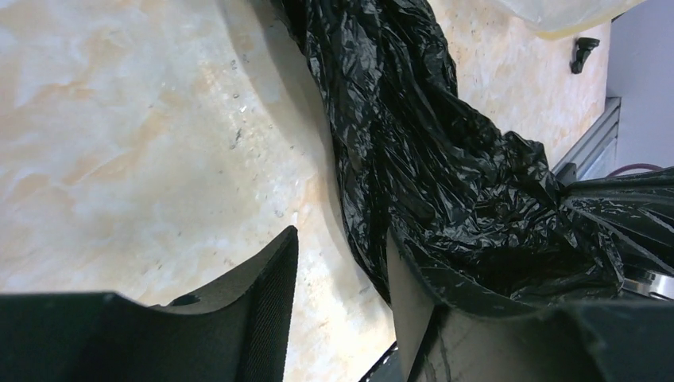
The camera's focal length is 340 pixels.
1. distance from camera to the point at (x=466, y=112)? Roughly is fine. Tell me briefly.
Roughly 21 cm.
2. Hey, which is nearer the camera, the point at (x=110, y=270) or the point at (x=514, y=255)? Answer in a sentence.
The closer one is the point at (x=110, y=270).
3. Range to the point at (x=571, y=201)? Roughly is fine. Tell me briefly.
About 21 cm from the camera.
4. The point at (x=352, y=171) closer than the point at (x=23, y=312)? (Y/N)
N.
